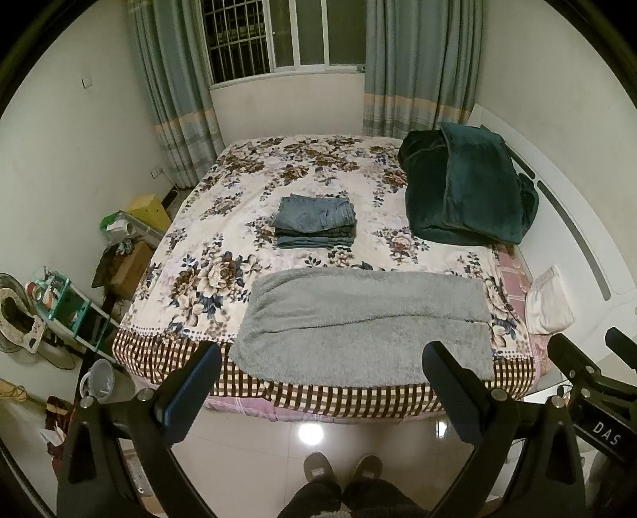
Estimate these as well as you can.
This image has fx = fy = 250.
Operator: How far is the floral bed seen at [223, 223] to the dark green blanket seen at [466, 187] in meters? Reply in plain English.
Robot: Somewhere around 1.133 m.
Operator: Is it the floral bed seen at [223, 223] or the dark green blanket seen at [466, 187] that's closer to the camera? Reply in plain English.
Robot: That's the dark green blanket.
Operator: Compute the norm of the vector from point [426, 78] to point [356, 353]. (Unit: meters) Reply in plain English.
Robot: Estimated: 1.903 m.
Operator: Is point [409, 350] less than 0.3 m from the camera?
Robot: nope
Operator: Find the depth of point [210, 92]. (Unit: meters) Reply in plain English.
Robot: About 1.576 m.
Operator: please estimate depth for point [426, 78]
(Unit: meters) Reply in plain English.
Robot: 1.281 m or so.
